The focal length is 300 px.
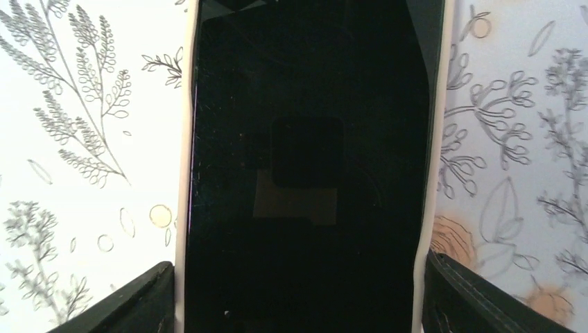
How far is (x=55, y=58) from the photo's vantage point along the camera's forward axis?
9.9 cm

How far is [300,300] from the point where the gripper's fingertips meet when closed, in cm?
1.6

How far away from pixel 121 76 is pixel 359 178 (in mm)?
88

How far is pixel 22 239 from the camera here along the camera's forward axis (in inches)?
4.18

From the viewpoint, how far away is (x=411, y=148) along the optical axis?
0.10m

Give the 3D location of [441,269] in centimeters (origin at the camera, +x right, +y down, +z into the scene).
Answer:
(4.0, 2.7, 8.0)

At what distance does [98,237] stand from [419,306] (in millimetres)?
120

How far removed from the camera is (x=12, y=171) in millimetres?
103

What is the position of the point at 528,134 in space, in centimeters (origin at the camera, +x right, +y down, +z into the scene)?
(8.8, -1.3, 11.1)

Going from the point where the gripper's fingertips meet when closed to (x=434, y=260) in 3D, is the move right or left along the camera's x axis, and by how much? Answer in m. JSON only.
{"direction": "right", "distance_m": 0.038}

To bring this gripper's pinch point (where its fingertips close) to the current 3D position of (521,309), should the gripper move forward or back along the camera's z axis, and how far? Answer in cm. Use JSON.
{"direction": "back", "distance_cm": 3.6}

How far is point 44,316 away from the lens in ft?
0.36

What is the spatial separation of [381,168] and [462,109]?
0.04 meters

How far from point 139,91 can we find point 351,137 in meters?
0.07

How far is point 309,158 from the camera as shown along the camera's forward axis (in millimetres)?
100

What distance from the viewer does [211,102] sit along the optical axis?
3.83 inches

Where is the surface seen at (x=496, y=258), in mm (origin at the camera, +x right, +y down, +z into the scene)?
(80, 35, 117)

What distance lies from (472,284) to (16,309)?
0.499 feet

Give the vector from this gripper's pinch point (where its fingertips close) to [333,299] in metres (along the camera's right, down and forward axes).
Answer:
(0.012, 0.012, 0.011)

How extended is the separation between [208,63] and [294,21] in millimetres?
31

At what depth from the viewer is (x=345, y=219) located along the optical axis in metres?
0.10

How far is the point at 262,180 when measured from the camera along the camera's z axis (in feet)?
0.33
